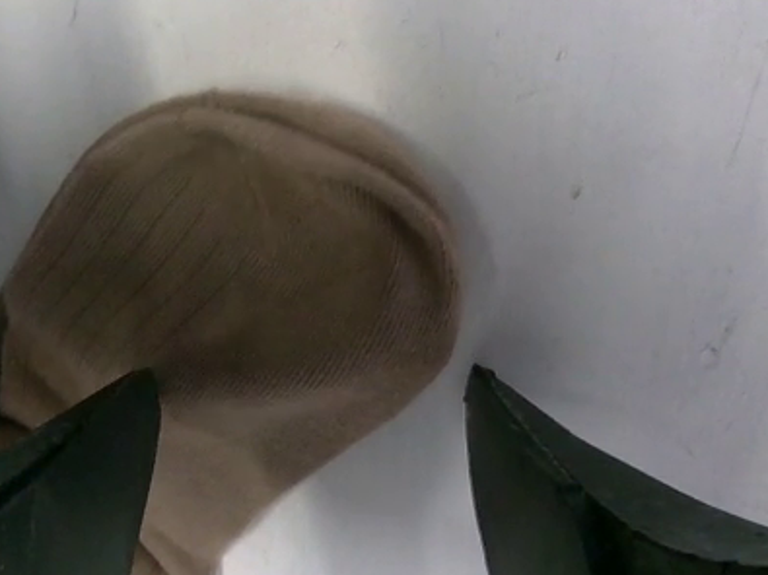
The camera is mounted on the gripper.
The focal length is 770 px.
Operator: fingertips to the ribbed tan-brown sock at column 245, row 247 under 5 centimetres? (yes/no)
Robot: Yes
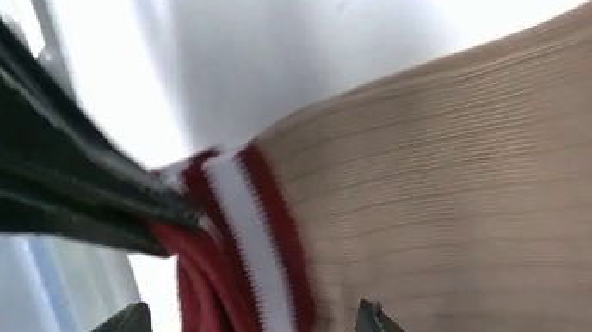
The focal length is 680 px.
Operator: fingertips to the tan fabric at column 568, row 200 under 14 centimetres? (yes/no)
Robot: Yes
